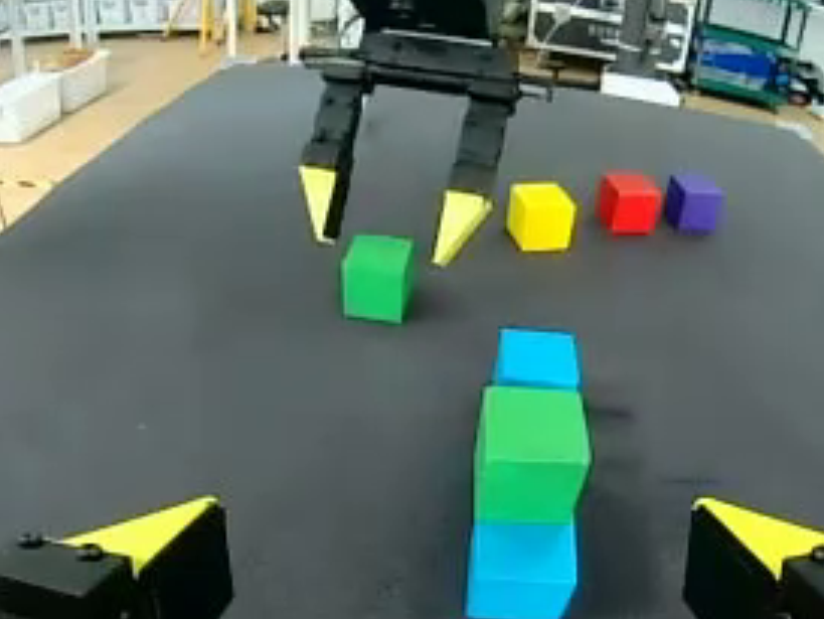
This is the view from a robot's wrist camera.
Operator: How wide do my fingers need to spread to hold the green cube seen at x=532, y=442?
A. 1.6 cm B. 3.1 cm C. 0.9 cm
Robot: B. 3.1 cm
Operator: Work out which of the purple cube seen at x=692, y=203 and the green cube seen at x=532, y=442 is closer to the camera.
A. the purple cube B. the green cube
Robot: B. the green cube
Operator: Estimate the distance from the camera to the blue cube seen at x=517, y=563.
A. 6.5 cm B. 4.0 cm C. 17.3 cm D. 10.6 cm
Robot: C. 17.3 cm
